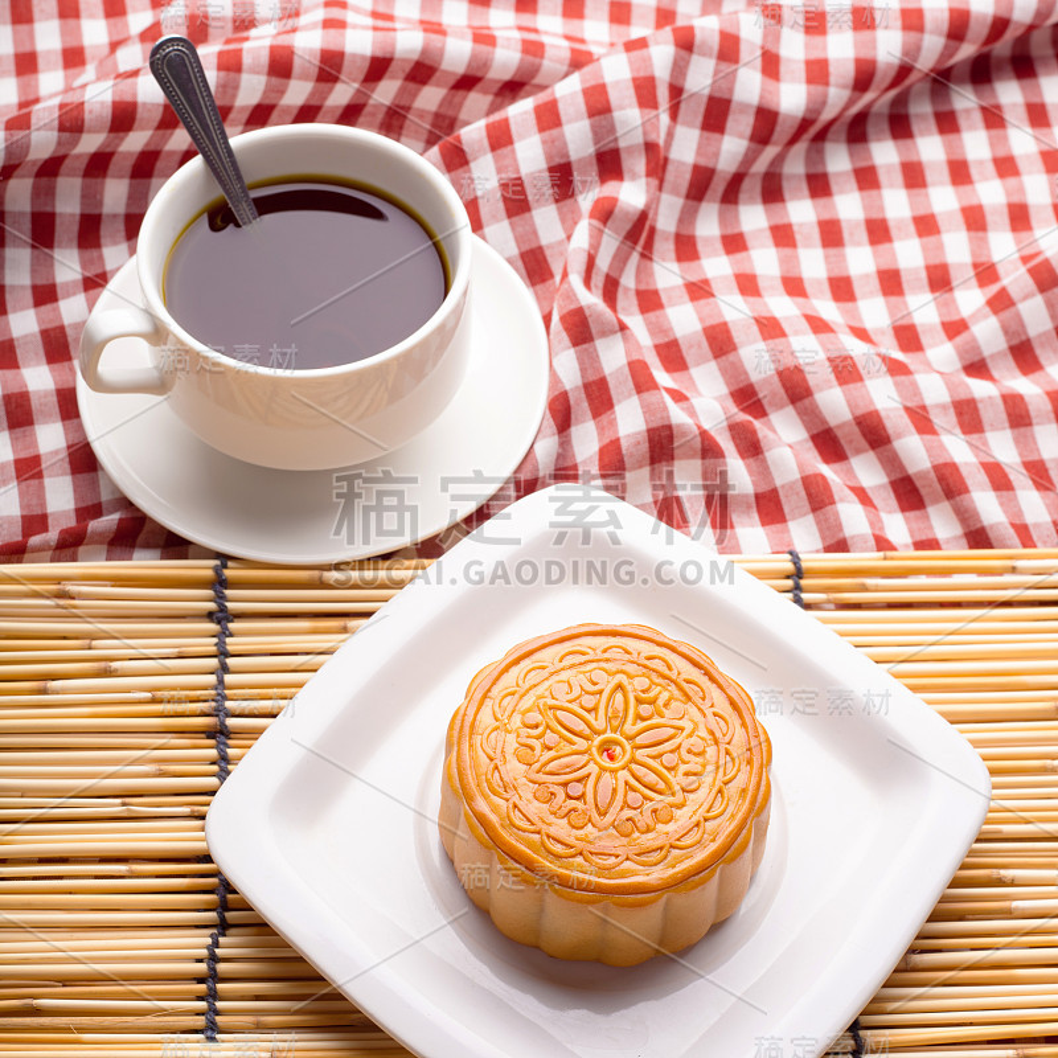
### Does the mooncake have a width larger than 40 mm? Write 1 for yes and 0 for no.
1

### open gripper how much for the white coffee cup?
98 mm

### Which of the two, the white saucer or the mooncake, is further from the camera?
the white saucer

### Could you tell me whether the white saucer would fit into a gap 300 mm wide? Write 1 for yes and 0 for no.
1

